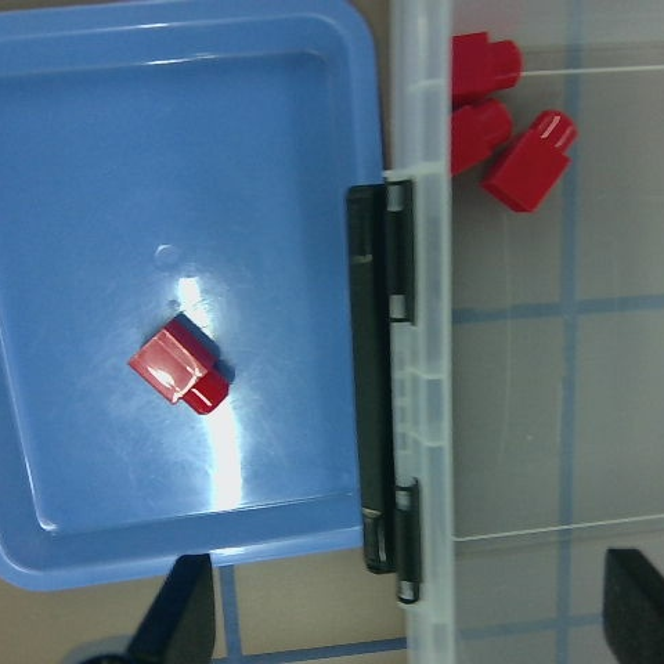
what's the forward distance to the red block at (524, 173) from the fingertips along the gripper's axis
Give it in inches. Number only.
8.7

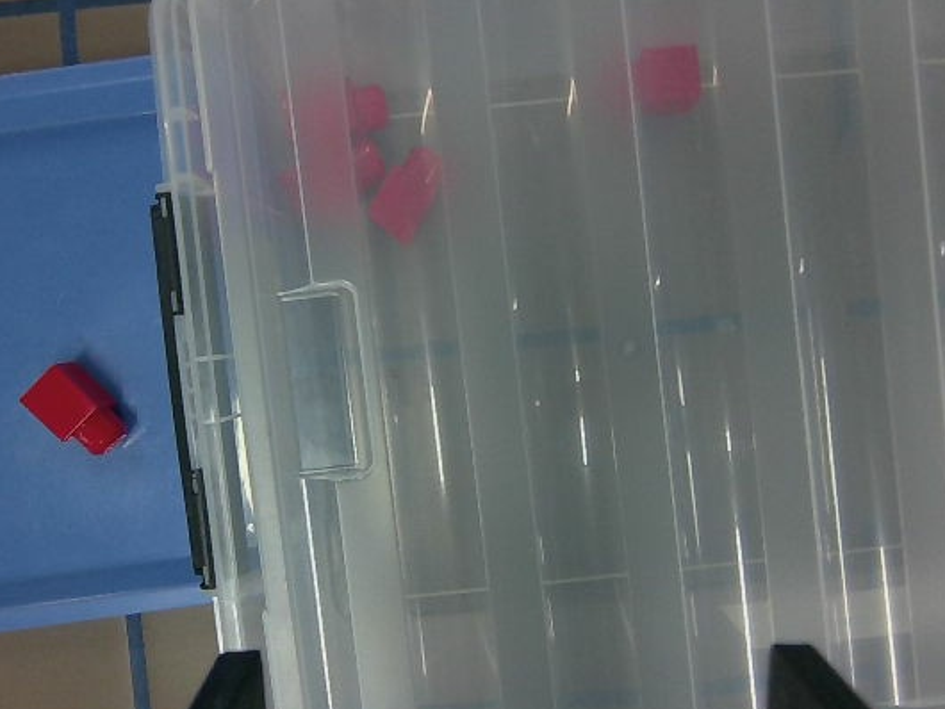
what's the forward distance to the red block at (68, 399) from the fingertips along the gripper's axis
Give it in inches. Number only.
13.1

